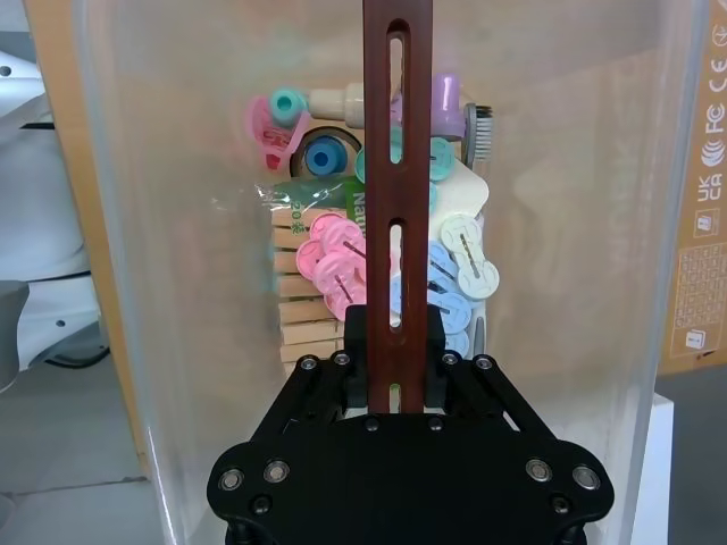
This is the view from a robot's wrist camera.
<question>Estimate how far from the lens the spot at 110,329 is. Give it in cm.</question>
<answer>around 38.3 centimeters</answer>
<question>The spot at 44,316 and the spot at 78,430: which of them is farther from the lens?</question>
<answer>the spot at 78,430</answer>
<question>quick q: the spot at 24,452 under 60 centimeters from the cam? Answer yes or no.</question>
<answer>no</answer>
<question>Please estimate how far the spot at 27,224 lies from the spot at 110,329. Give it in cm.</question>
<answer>around 18.7 centimeters</answer>
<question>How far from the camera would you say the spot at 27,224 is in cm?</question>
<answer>around 46.5 centimeters</answer>
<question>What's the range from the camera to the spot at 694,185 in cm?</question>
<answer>around 44.9 centimeters</answer>
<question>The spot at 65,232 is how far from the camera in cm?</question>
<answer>around 48.4 centimeters</answer>
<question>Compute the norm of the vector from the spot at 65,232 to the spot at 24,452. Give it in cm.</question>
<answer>around 68.2 centimeters</answer>
